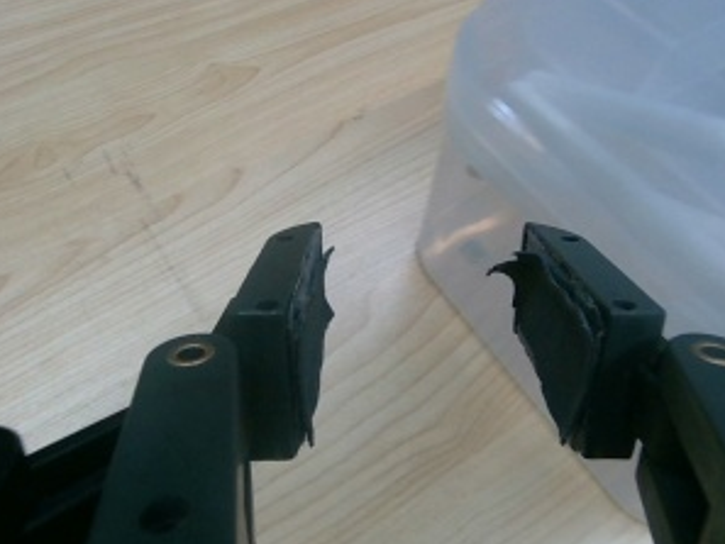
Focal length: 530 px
(1) how far is the spot at (206, 67) from the spot at (355, 406) in real life
Reply in plain English.
Solution: Looks like 8.6 in.
(2) hey which is further back, the spot at (35, 140) or the spot at (355, 406)
Reply in plain English.
Solution: The spot at (35, 140), it's more distant.
(3) Distance from camera to the spot at (301, 337): does it exceed 8 in?
Solution: no
(4) Is the spot at (206, 67) more in the foreground than the spot at (721, 384)?
Solution: no
(5) distance from camera to the spot at (6, 247)? Reply in plain English.
Solution: About 9.9 in.
